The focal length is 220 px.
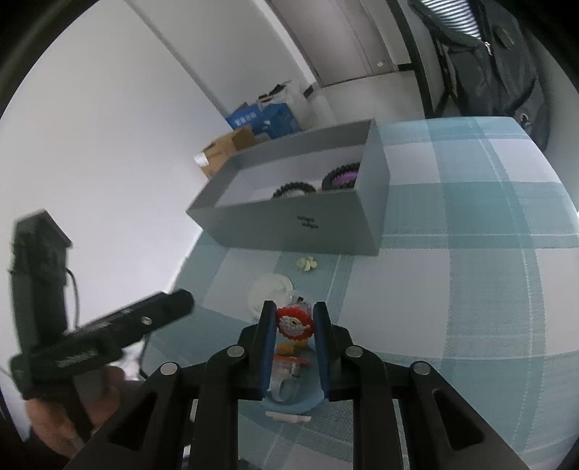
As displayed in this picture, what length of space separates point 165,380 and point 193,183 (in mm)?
1118

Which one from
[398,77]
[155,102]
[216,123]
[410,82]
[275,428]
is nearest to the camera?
[275,428]

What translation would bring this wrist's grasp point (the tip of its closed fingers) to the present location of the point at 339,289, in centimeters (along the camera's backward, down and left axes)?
(-2.5, -0.9, -3.0)

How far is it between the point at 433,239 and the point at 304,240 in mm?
98

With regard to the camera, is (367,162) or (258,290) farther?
(258,290)

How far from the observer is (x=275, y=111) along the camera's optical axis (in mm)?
1079

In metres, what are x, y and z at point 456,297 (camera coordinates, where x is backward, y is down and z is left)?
(-0.108, 0.029, -0.099)

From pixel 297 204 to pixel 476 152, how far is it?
0.647 ft

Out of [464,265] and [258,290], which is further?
[258,290]

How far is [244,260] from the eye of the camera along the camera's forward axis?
22.1cm

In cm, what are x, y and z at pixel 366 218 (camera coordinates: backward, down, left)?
(-12.6, -1.9, -4.2)

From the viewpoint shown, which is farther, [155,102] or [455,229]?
[155,102]

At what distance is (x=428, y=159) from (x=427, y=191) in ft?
0.163

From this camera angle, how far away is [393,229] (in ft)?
0.525

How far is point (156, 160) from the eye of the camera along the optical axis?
2.695 ft

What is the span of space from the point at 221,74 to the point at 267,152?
1.380 meters

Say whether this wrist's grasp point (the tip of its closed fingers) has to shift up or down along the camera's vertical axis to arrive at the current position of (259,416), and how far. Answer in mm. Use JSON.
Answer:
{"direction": "down", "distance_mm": 77}

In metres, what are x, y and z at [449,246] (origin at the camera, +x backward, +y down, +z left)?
(-0.129, -0.003, -0.107)

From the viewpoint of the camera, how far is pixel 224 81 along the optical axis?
107.6 cm

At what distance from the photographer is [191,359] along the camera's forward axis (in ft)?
0.577

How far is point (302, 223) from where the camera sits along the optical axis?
0.505 feet

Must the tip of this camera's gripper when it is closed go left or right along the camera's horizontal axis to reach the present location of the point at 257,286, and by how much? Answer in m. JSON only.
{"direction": "left", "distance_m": 0.034}

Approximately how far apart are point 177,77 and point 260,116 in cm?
54.6

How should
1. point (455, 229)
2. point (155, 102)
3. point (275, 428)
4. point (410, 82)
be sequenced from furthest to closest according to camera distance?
point (410, 82), point (155, 102), point (455, 229), point (275, 428)

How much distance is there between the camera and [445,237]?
13.4 centimetres

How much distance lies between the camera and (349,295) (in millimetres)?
148

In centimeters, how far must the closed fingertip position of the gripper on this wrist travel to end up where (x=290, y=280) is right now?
5.2
